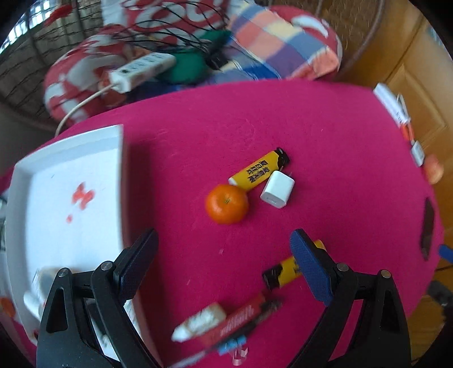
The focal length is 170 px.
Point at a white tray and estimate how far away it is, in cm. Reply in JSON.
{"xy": [119, 169], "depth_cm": 14.9}
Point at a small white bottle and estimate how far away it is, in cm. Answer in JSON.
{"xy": [198, 323], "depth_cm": 12.6}
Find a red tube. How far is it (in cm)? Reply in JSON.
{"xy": [243, 314], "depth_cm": 13.6}
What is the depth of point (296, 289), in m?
0.159
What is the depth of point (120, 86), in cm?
21.7
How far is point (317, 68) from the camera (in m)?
0.260
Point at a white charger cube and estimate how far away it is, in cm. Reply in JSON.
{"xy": [277, 190], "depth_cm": 17.2}
